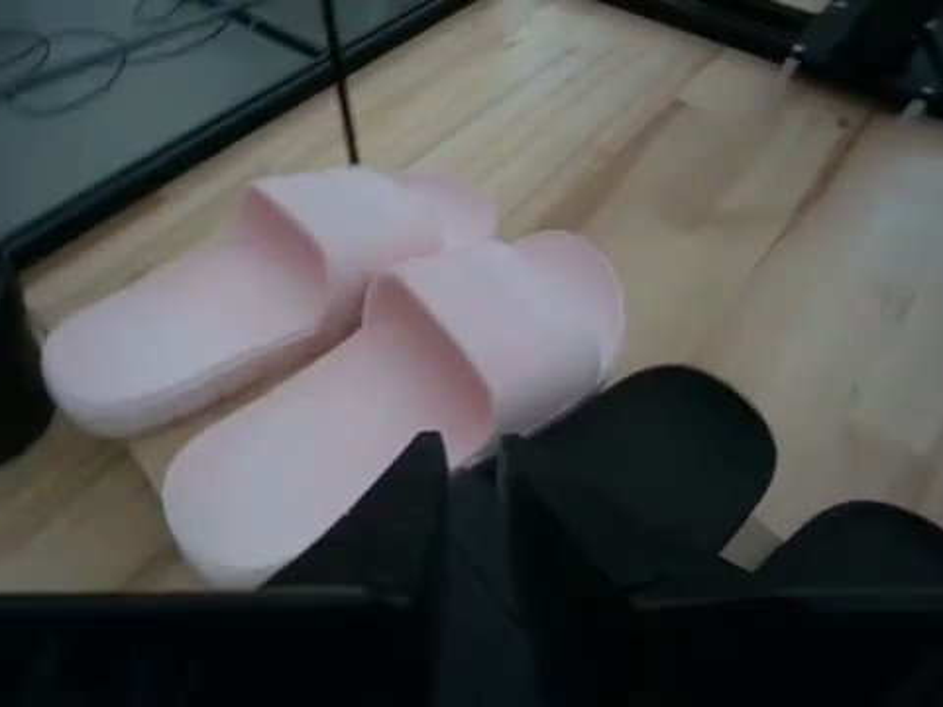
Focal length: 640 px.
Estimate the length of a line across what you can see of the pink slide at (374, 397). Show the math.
Actual size: about 25.0 cm
Edge pixels: (166, 514), (609, 267)
Size in pixels = sqrt((609 - 166)^2 + (514 - 267)^2) = 507 px
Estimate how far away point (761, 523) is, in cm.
34.0
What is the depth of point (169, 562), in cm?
31.9
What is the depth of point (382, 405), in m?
0.279
